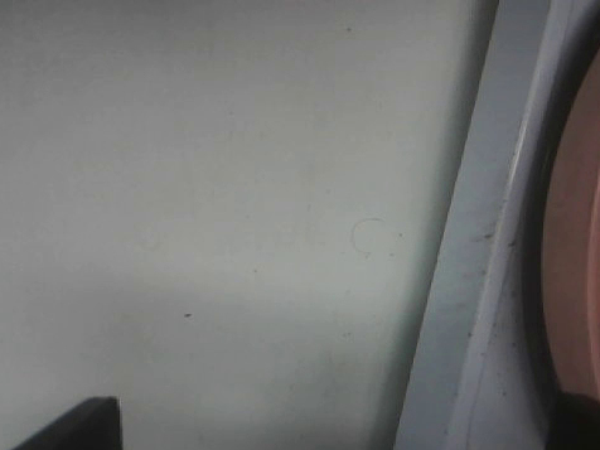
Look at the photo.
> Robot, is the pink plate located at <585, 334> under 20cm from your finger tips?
yes
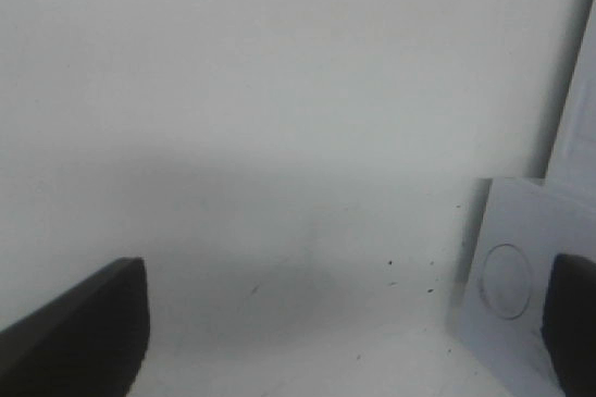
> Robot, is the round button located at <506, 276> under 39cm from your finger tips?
yes
